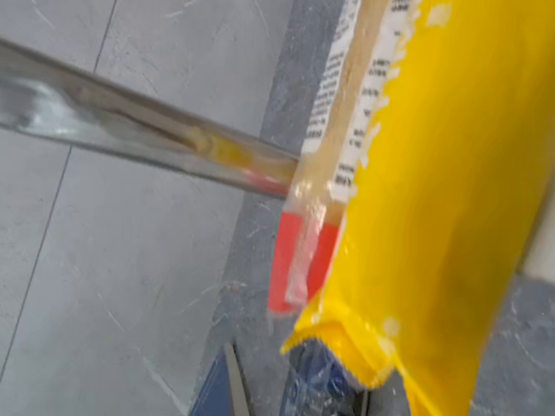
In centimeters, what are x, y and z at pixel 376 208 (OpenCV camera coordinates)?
(3.1, 0.0, 15.0)

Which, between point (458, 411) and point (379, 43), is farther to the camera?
point (379, 43)

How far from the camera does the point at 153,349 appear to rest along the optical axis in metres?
0.661

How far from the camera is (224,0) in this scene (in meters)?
0.649

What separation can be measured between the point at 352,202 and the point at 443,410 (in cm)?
6.6

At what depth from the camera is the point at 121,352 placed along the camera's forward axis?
64.7cm

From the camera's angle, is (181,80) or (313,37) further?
(181,80)

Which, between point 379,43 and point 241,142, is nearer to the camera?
point 379,43

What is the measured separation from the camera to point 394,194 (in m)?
0.147

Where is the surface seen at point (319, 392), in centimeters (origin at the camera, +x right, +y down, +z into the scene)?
(2.9, 10.8, 31.8)

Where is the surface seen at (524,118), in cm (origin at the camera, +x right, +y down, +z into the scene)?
(7.8, -2.7, 14.3)

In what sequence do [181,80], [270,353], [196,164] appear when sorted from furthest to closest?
[181,80] > [270,353] > [196,164]

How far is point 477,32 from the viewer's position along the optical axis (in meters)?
0.144

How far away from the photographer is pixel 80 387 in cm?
63.5

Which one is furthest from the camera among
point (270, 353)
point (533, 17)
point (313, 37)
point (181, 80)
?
point (181, 80)

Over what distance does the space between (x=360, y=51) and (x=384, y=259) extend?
0.376 feet

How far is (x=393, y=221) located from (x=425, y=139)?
0.085 ft

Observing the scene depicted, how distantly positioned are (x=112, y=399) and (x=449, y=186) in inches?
23.57

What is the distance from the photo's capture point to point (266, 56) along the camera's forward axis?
2.221 feet

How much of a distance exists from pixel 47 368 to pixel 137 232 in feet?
0.535

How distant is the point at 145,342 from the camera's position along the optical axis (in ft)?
2.154

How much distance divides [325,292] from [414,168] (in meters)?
0.048

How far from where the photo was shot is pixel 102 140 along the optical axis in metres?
0.233
